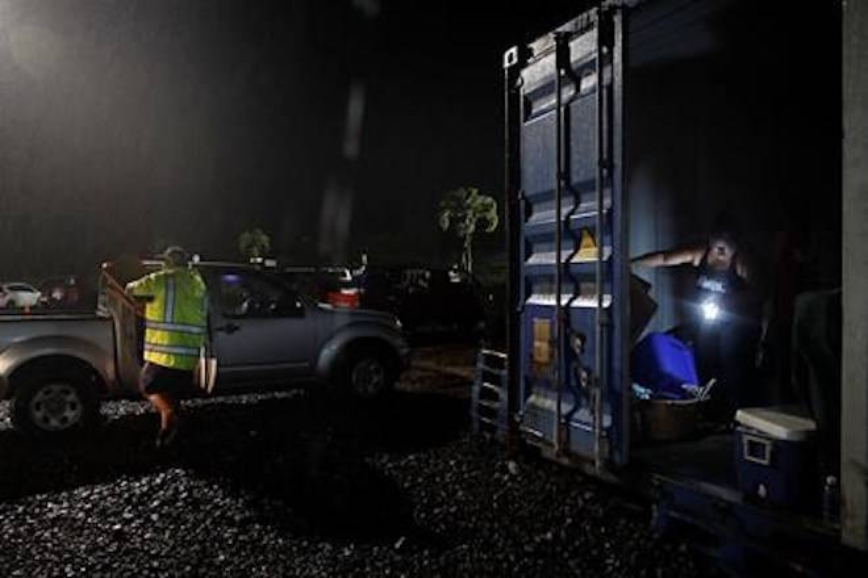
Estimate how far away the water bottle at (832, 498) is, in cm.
316.6
